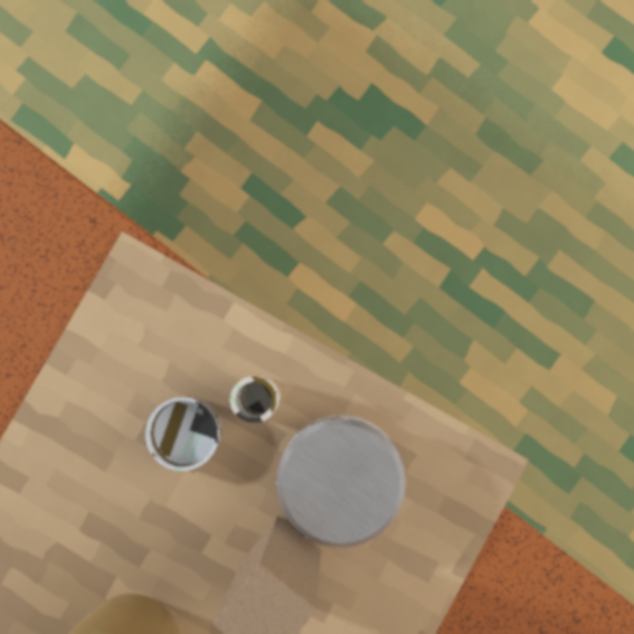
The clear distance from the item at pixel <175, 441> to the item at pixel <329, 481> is 4.5 centimeters.
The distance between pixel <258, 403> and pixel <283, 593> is 15.5 centimeters.
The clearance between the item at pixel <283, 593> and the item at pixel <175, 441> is 6.2 centimeters.
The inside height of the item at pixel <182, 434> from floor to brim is 1.5 centimeters.
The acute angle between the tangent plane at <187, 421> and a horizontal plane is 0°.
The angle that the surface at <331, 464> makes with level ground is 0°.
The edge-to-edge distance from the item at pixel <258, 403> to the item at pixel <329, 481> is 2.2 centimeters.
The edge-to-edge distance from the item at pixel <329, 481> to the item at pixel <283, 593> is 0.7 centimeters.
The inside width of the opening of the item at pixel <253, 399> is 2.4 centimeters.
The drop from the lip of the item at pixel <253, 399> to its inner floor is 3.9 centimeters.
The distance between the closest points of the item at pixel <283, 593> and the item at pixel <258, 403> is 6.9 centimeters.
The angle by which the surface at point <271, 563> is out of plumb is 1°.
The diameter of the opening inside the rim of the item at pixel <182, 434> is 4.6 centimeters.
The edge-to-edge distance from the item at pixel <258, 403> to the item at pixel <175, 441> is 1.7 centimeters.
